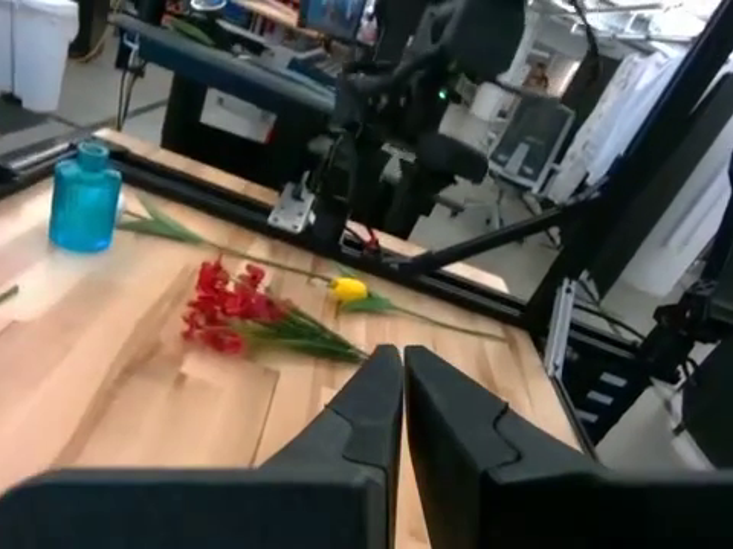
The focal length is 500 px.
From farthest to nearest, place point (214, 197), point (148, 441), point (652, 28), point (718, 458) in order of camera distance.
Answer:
point (652, 28) → point (718, 458) → point (214, 197) → point (148, 441)

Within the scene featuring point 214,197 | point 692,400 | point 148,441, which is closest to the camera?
point 148,441

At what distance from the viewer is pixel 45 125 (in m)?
2.67

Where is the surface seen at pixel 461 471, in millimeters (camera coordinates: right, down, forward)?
(13, 26, 66)

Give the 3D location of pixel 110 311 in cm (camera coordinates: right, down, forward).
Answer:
(-24.5, 3.6, 46.7)

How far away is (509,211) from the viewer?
14.632 ft

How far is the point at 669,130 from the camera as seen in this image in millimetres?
638

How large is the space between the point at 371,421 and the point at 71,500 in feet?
0.14

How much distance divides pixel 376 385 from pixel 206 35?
1125 millimetres

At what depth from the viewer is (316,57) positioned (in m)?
1.15

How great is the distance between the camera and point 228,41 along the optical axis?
3.509ft

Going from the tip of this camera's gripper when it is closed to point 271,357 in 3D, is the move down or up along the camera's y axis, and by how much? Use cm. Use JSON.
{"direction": "down", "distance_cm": 6.5}

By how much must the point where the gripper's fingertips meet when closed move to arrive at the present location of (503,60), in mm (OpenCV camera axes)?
(99, -189, 282)

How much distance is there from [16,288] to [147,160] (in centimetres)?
34.7

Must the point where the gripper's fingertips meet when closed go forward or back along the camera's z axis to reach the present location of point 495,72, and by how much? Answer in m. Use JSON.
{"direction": "forward", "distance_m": 0.285}

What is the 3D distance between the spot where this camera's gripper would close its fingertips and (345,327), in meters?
0.50

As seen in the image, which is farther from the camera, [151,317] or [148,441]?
[151,317]

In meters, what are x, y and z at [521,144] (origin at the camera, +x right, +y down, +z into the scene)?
(1.206, -1.017, 3.878)

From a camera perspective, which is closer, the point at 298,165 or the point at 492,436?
the point at 492,436

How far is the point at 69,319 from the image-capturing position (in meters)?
0.44

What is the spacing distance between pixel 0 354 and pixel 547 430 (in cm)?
55.3

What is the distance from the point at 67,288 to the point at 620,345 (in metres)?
0.81

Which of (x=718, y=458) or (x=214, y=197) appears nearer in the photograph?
(x=214, y=197)

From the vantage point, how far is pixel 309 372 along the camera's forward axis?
1.660ft

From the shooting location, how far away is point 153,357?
17.31 inches

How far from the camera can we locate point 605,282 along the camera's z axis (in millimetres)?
3763

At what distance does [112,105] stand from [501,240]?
10.957 feet
